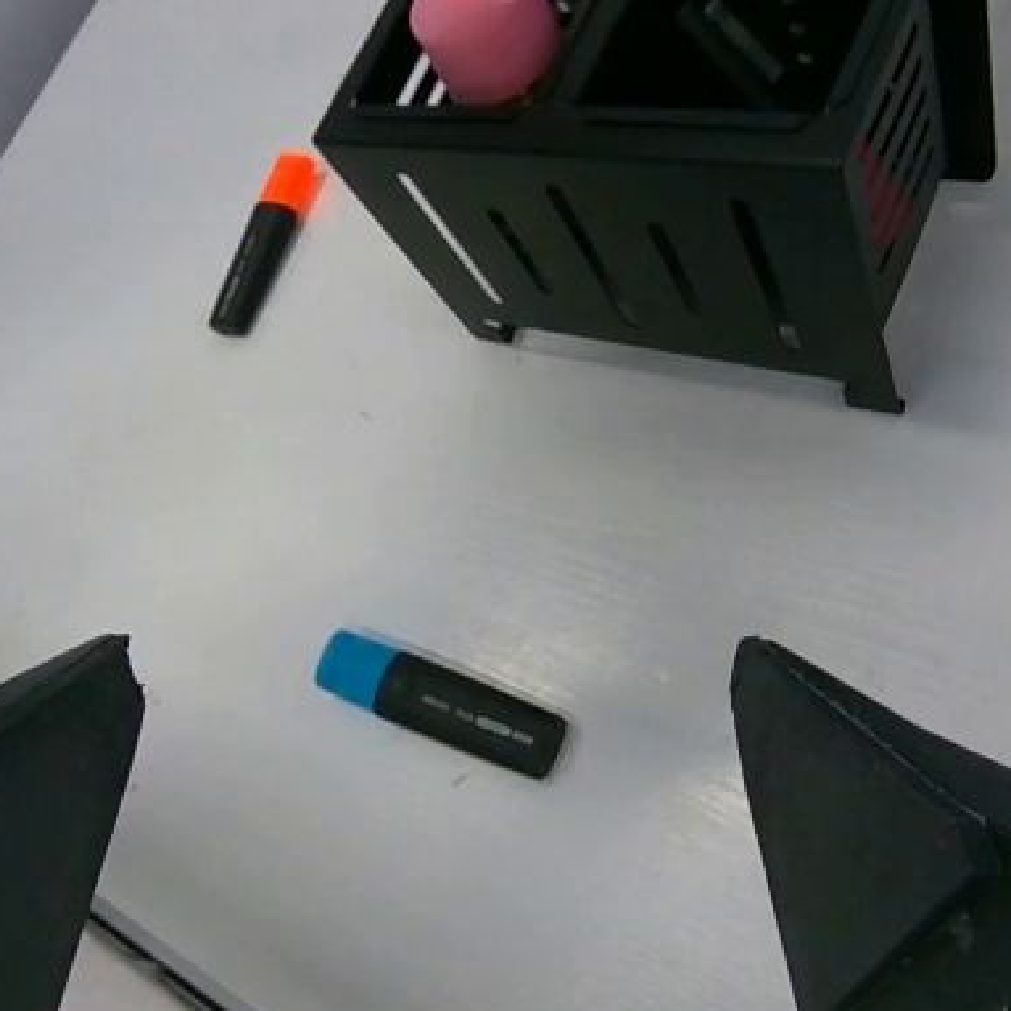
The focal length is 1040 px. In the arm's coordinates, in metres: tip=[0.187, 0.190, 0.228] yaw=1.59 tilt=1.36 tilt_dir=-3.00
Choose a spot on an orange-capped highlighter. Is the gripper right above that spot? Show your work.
Orange-capped highlighter: at (265, 241)
Going straight down, the gripper lands at: (788, 867)
Gap right in the image ≈ -0.223 m
Gap up in the image ≈ 0.323 m
Image right, in the arm's axes = (cos(yaw), sin(yaw)) = (cos(1.59), sin(1.59)) = (-0.019, 1.000)
Image up, in the arm's axes = (-sin(yaw), cos(yaw)) = (-1.000, -0.019)
Move = gap right × image right + gap up × image up = -0.223 × (-0.019, 1.000) + 0.323 × (-1.000, -0.019) = (-0.319, -0.229) m
New position = tip + move = (0.187, 0.190) + (-0.319, -0.229) = (-0.132, -0.039) m
Distance to move = √((-0.319)² + (-0.229)²) = 0.393 m
Lined up (within 0.02 m)? 0.393 ≥ 0.02, so no
